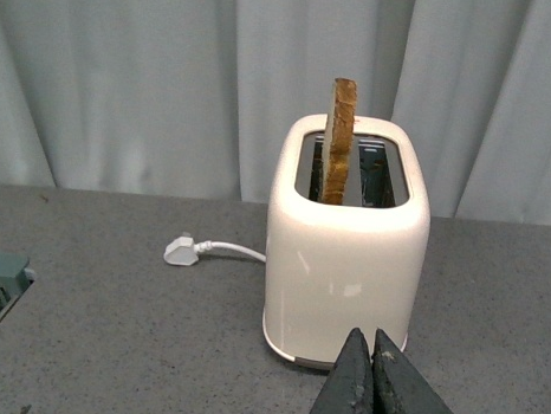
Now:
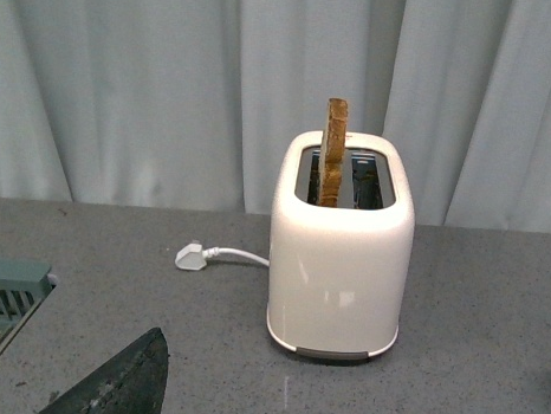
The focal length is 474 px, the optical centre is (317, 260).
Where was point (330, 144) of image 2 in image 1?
[336, 133]
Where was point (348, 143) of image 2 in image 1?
[355, 129]
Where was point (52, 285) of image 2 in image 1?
[30, 281]
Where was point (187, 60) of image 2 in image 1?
[177, 34]
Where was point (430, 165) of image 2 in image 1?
[442, 152]
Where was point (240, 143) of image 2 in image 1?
[236, 126]
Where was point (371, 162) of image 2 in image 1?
[381, 151]
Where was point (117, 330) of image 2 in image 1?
[98, 334]
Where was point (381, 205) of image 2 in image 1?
[392, 201]
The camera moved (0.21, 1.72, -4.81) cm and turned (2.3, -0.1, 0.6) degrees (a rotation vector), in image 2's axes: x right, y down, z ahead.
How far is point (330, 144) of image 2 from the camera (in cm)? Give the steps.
In image 1: (336, 133)
Lens distortion: small
Without the rotation = (336, 133) rotated by (-2.3, 0.1, -0.6) degrees = (335, 153)
Disparity in y = 153 - 144 = 9 px, too small to triangulate
Depth by eye ≈ 38.3 cm
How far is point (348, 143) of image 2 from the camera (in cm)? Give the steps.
In image 1: (355, 129)
Lens distortion: small
Without the rotation = (355, 129) rotated by (-2.3, 0.1, -0.6) degrees = (354, 149)
Disparity in x = 354 - 348 = 6 px, too small to triangulate
Depth by eye ≈ 52.0 cm
